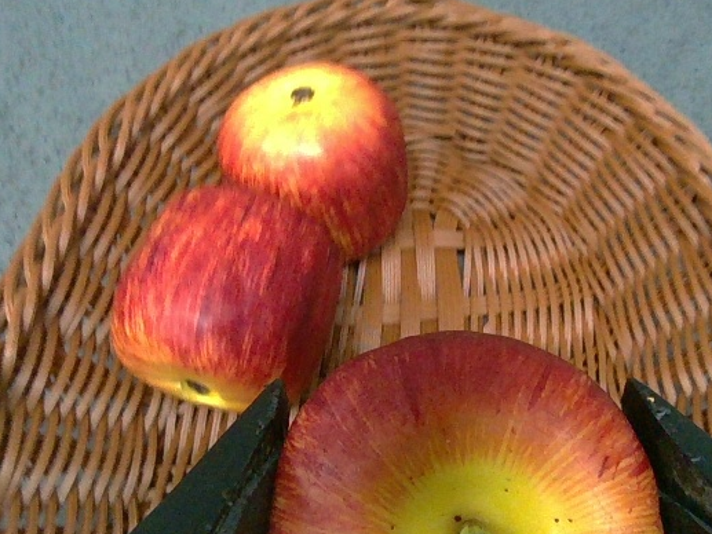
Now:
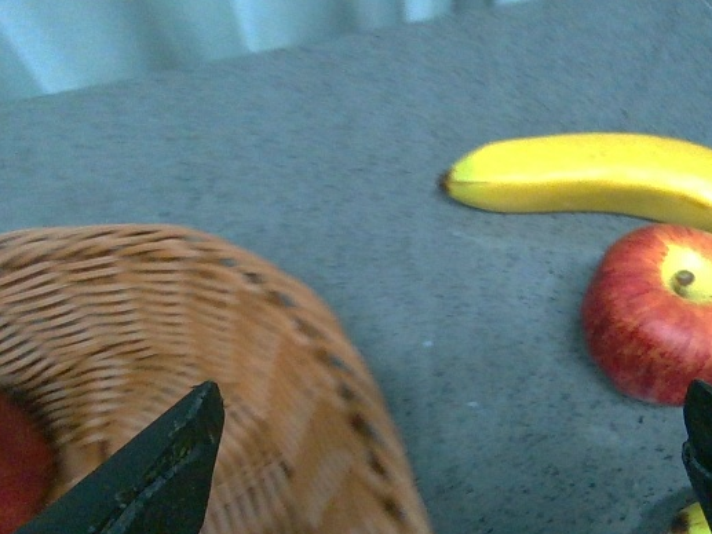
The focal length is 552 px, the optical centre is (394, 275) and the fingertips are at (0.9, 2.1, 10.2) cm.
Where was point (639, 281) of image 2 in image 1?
out of view
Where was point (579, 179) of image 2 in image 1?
out of view
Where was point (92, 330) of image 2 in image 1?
[450, 114]
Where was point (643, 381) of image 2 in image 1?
out of view
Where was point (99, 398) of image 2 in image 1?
[431, 177]
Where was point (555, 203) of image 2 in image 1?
out of view
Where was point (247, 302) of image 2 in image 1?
[639, 133]
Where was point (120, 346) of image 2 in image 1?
[462, 139]
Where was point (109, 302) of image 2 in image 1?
[484, 92]
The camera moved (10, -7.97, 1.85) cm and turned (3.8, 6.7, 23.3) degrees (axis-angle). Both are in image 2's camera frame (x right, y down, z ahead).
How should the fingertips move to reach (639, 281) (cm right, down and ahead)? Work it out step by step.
Match in image 1: out of view, so can't triangulate
Estimated depth ~ 20.6 cm
Right of the camera = (x - centre x) * depth / focal length = (639 - 394) * 20.6 / 552 = 9.1 cm
Down from the camera = (y - centre y) * depth / focal length = (281 - 275) * 20.6 / 552 = 0.2 cm
From the fingertips = (right, down, depth) - fingertips = (9.1, 0.2, 20.6) - (0.9, 2.1, 10.2) = (8.2, -1.9, 10.4) cm
Is that point where the fingertips would close? no
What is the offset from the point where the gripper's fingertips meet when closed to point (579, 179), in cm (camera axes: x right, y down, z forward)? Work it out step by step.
Match in image 1: out of view, so can't triangulate
Estimated depth ~ 27.6 cm
Right of the camera = (x - centre x) * depth / focal length = (579 - 394) * 27.6 / 552 = 9.2 cm
Down from the camera = (y - centre y) * depth / focal length = (179 - 275) * 27.6 / 552 = -4.8 cm
From the fingertips = (right, down, depth) - fingertips = (9.2, -4.8, 27.6) - (0.9, 2.1, 10.2) = (8.3, -6.9, 17.4) cm
Is that point where the fingertips would close? no
